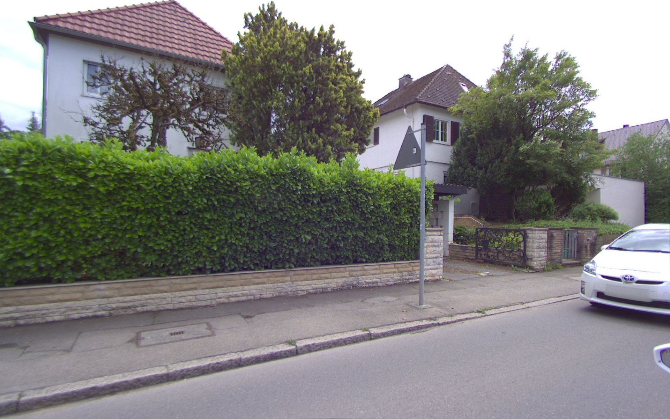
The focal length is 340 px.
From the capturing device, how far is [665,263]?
556 cm

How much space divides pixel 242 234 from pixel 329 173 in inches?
71.5

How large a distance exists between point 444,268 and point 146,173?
7407mm

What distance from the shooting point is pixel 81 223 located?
4.42 m

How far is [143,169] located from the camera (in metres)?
4.67

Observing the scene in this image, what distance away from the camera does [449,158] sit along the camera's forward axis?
19.4m

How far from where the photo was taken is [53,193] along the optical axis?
13.9 feet

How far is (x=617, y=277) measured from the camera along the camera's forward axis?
5.61m

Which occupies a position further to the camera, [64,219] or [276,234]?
[276,234]

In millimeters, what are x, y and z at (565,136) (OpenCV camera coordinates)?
(9342, -2995, 14106)

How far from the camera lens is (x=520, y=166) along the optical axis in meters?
14.3

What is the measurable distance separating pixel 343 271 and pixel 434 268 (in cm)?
244

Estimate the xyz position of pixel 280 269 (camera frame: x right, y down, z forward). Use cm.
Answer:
(-98, 95, 593)

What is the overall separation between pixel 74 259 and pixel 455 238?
38.5 ft

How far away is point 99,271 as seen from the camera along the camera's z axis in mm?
4793

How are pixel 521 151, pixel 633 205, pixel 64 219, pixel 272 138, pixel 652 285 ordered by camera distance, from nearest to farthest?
pixel 64 219 → pixel 652 285 → pixel 272 138 → pixel 521 151 → pixel 633 205

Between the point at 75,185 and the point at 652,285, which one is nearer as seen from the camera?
the point at 75,185

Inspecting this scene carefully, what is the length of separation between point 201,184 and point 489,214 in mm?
16774

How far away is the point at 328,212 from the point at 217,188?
6.35ft

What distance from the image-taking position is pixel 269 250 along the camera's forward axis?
581 centimetres

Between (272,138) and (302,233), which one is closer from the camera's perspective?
(302,233)

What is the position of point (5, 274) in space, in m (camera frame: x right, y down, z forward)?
(-4.03, 0.73, 4.17)

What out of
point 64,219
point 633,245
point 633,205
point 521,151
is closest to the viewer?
point 64,219
